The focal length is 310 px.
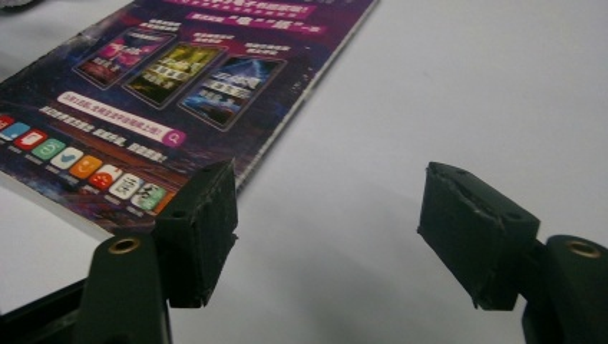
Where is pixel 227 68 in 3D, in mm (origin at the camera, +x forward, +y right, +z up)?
(199, -49, 66)

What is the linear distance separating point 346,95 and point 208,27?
12.3cm

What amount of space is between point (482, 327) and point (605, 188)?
0.093 m

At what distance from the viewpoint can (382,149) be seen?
0.526 ft

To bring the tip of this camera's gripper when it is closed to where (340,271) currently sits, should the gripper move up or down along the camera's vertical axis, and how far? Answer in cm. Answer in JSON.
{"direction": "down", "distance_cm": 3.3}

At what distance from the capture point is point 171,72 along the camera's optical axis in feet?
0.656

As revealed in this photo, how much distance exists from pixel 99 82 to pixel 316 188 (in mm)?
160

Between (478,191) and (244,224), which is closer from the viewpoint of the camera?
(478,191)

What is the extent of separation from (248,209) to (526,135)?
0.483ft

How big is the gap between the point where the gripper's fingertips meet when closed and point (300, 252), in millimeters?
32

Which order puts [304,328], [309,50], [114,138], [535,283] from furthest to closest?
[309,50], [114,138], [304,328], [535,283]

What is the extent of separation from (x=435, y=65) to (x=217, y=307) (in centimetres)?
19.0

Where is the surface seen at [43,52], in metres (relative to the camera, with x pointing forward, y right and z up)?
(0.241, -0.202, 0.093)

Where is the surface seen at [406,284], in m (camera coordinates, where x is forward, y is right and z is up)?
(0.118, 0.039, -0.043)

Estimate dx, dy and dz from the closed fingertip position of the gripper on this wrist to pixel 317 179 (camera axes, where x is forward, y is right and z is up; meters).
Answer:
(0.038, -0.002, 0.003)

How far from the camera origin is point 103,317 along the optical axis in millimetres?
49

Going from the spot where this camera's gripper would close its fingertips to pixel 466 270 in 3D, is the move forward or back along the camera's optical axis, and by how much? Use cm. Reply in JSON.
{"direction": "back", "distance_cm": 3.6}

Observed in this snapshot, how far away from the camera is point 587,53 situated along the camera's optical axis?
0.202 metres

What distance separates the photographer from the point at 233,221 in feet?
0.312

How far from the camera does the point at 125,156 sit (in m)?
0.157

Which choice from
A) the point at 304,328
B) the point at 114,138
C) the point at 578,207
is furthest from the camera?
the point at 114,138

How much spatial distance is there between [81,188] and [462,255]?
0.161 metres

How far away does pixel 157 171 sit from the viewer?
15.0cm

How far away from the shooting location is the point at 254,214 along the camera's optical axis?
0.141 m

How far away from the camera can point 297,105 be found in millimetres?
173

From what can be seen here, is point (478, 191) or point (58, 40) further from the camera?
point (58, 40)

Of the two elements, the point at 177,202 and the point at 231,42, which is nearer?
the point at 177,202
